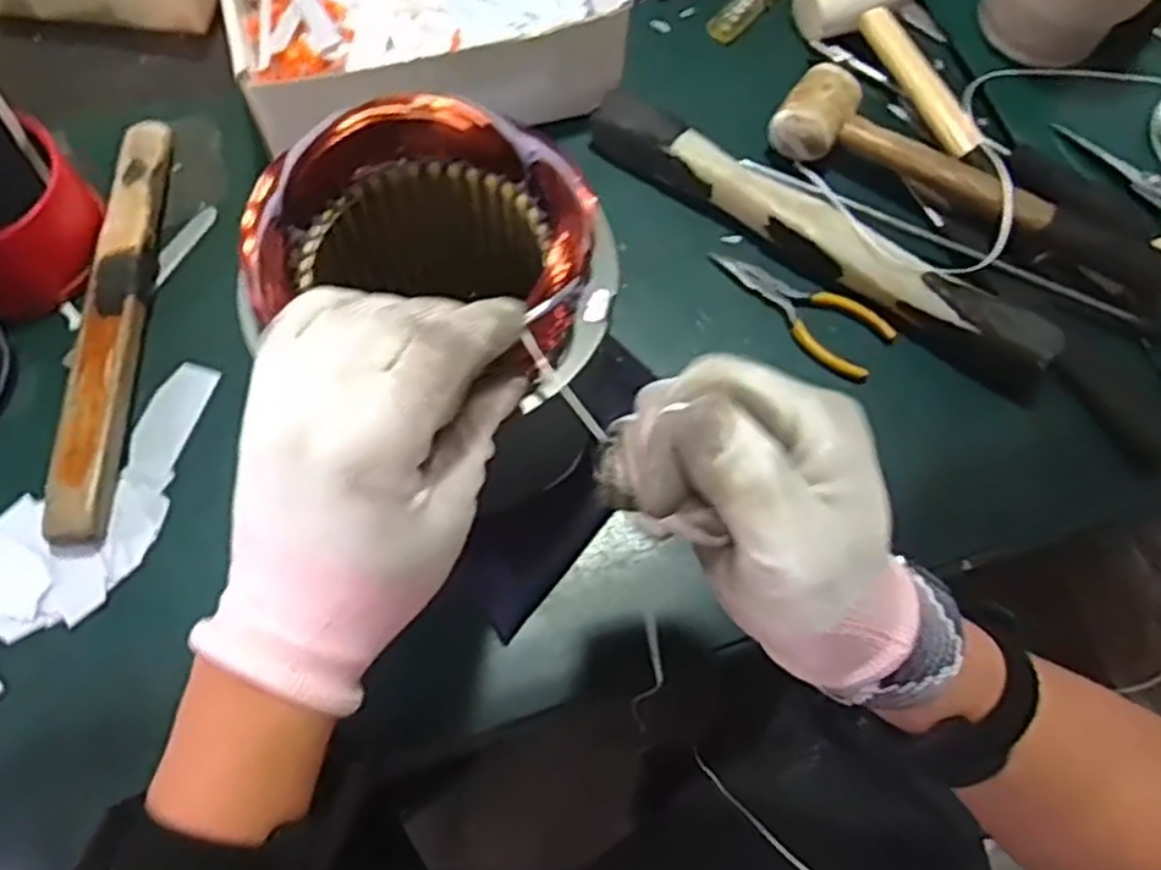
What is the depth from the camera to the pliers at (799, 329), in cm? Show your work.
Edge pixels: (708, 255), (868, 371)
Real size parallel to the image plane: about 12.3 cm
Apparent size = sqrt((868 - 708)^2 + (371 - 255)^2) = 198 px
Focal length: about 820 px
Depth = focal length * real size / apparent size = 820 * 12.3 / 198 = 50.9 cm
